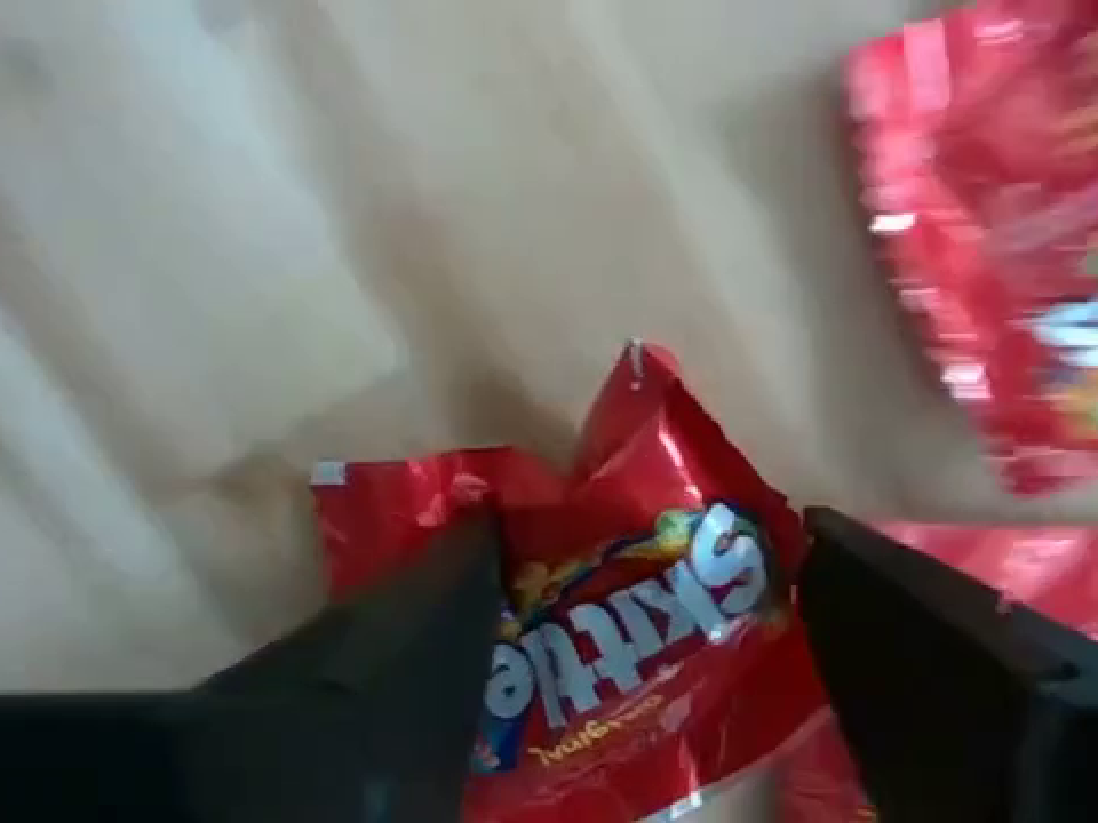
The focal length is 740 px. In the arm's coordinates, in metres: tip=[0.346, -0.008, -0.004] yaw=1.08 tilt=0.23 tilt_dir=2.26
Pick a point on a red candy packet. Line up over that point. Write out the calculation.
Red candy packet: at (621, 606)
Spot straight below the gripper: (661, 537)
Gap right in the image ≈ -0.008 m
Gap up in the image ≈ -0.004 m
Image right, in the arm's axes = (cos(yaw), sin(yaw)) = (cos(1.08), sin(1.08)) = (0.471, 0.882)
Image up, in the arm's axes = (-sin(yaw), cos(yaw)) = (-0.882, 0.471)
Move = gap right · image right + gap up · image up = -0.008 · (0.471, 0.882) + (-0.004) · (-0.882, 0.471) = (0.000, -0.009) m
Goal = tip + move = (0.346, -0.008) + (0.000, -0.009) = (0.346, -0.017) m
Distance to move = √(0.000² + (-0.009)²) = 0.009 m
Lined up to begin with (within 0.02 m)? 0.009 < 0.02, so yes
